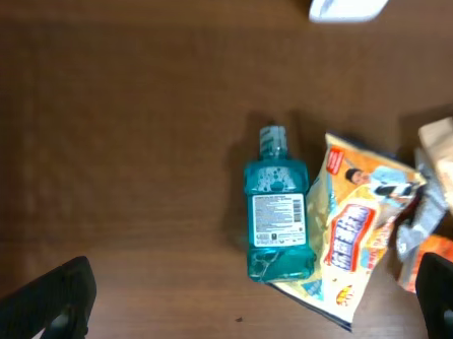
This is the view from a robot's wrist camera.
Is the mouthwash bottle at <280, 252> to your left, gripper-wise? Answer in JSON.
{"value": false}
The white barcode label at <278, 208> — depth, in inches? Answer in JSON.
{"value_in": 14.5}
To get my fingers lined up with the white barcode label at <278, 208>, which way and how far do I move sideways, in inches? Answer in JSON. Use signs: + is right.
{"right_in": 0.9}
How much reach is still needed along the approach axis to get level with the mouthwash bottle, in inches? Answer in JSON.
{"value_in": 8.3}
